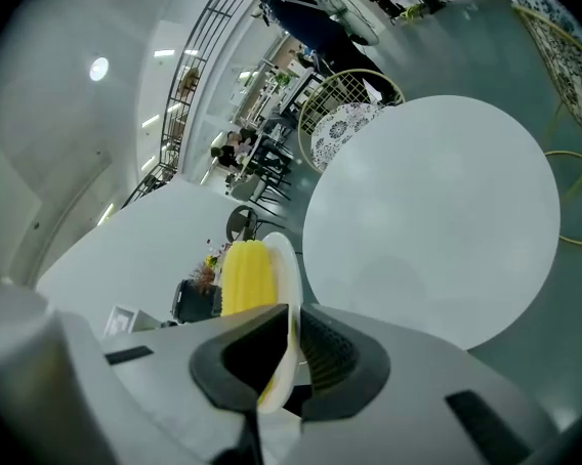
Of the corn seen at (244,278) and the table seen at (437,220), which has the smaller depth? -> Looks like the corn.
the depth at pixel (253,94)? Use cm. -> 335.5 cm.
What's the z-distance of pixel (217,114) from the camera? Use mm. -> Approximately 3541 mm.
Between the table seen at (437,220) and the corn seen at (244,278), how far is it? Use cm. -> Approximately 25.6 cm.
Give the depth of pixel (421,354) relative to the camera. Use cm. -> 4.0 cm, roughly.
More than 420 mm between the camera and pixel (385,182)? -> no
